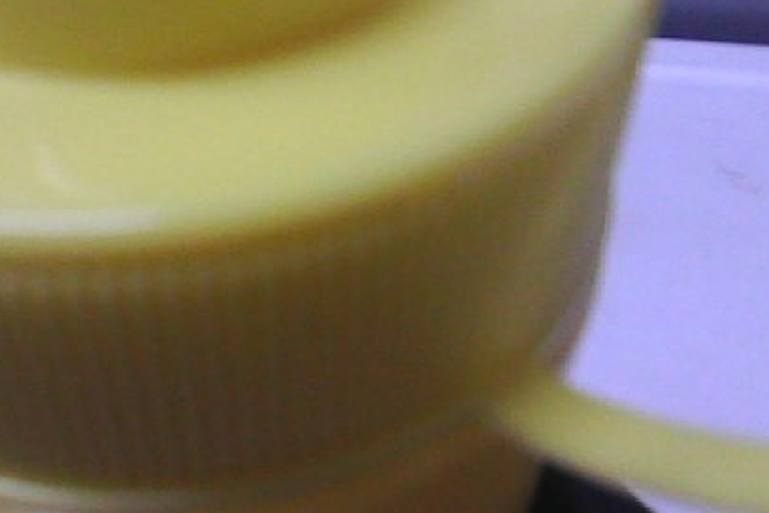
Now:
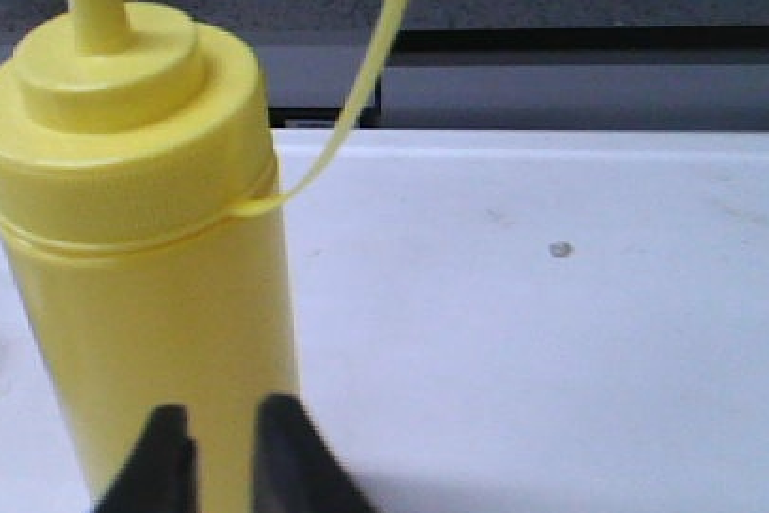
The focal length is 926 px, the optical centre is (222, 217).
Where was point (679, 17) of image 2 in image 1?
out of view
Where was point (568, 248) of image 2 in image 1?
out of view
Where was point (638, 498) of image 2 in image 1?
out of view
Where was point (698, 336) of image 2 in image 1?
out of view
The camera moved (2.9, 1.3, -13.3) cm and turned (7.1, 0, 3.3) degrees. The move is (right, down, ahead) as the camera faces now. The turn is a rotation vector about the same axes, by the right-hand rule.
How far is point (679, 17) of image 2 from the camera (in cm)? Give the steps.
In image 1: out of view, so can't triangulate
Estimated depth ≈ 39.9 cm
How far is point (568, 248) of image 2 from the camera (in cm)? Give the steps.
In image 1: out of view, so can't triangulate
Estimated depth ≈ 38.3 cm
